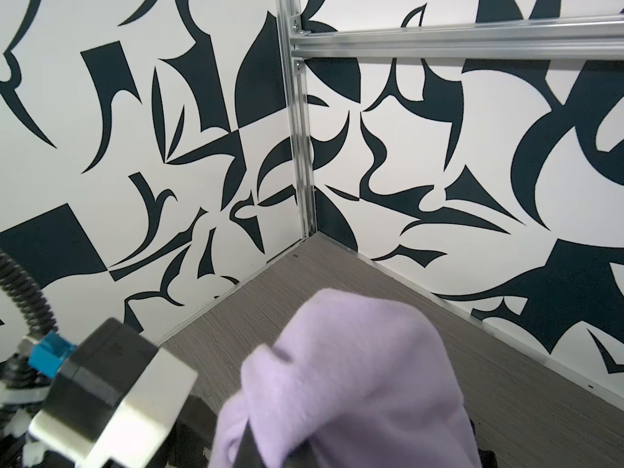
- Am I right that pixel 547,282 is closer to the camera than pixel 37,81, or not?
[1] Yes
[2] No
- 2
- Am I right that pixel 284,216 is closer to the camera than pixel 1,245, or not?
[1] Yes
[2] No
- 2
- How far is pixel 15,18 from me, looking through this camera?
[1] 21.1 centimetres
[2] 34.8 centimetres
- 2
